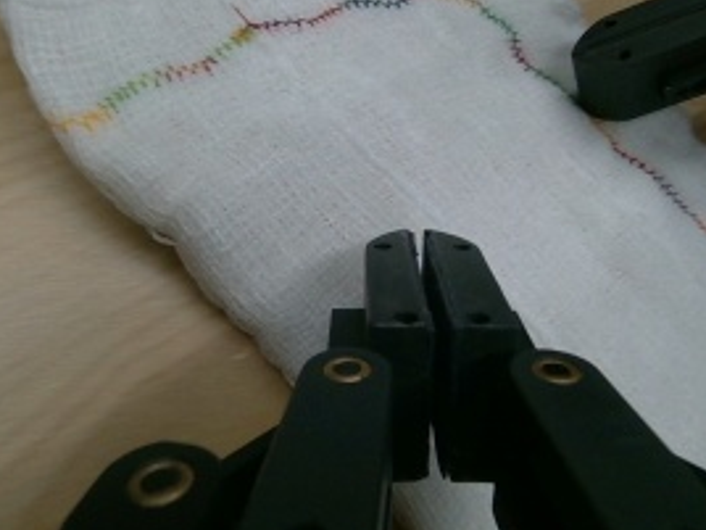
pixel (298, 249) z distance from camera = 9.7 cm
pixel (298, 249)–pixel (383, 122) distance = 4.0 cm
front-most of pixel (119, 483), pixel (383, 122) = pixel (119, 483)
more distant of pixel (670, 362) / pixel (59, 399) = pixel (670, 362)
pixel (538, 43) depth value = 16.8 cm
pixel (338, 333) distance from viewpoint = 8.4 cm
